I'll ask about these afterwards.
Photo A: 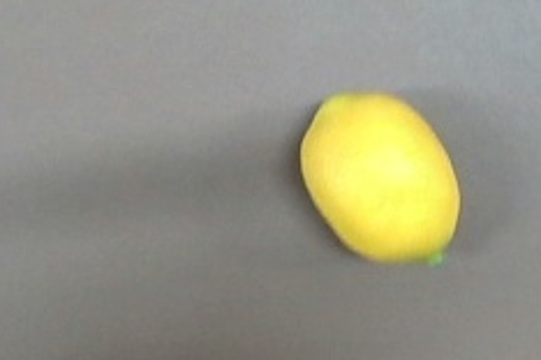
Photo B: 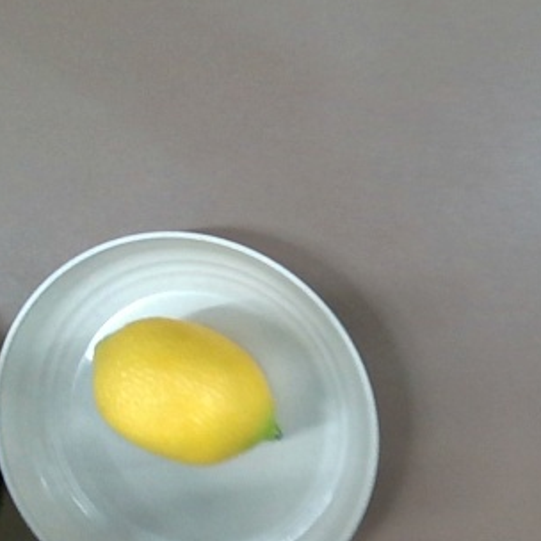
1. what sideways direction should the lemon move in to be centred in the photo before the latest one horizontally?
left
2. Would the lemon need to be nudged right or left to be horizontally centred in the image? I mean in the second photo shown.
right
